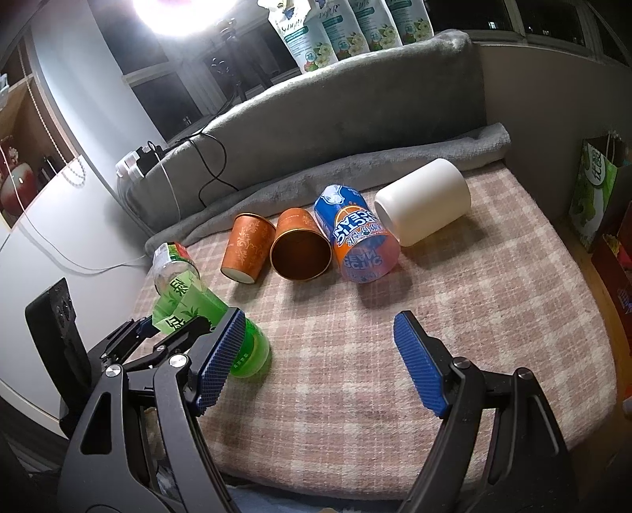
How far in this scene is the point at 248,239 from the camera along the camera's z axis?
1.051ft

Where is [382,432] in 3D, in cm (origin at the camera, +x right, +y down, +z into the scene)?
(5.2, 14.7, 14.9)

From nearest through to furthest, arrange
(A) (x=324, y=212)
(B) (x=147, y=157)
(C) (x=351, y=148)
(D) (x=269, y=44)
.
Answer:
(A) (x=324, y=212)
(C) (x=351, y=148)
(B) (x=147, y=157)
(D) (x=269, y=44)

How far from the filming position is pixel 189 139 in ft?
1.284

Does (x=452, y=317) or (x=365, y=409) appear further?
(x=452, y=317)

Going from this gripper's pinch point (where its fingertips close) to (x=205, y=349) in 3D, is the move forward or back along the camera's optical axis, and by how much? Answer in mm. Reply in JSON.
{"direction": "back", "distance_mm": 46}

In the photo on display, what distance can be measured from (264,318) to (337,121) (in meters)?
0.306

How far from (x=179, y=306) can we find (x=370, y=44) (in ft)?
1.659

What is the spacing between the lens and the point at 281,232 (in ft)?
0.886

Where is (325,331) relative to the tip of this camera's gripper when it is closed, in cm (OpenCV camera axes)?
(0.7, 4.8, 11.1)

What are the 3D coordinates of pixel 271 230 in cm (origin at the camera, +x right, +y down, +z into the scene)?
(-6.6, -2.7, 34.7)

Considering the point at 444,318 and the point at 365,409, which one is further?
the point at 444,318

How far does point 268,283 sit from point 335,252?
124 millimetres

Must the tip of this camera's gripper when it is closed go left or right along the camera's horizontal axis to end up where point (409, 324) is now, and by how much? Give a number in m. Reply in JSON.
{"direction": "right", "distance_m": 0.040}

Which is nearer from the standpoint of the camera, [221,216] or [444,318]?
[444,318]

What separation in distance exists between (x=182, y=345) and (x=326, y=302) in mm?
160

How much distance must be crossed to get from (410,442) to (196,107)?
132.8 cm

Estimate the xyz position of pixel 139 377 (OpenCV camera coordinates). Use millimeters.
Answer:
(-68, 49, 65)

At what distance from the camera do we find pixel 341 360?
21.1cm

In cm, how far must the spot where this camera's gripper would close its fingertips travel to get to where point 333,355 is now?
11.1

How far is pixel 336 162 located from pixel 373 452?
377 millimetres

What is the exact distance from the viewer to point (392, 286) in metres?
0.244

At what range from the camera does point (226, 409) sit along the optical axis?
0.212 meters

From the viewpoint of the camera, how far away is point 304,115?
34.0 centimetres

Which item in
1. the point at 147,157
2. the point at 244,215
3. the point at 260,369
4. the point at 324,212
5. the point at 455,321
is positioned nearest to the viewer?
the point at 455,321

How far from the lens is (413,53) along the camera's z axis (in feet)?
0.797

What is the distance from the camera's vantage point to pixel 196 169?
0.428m
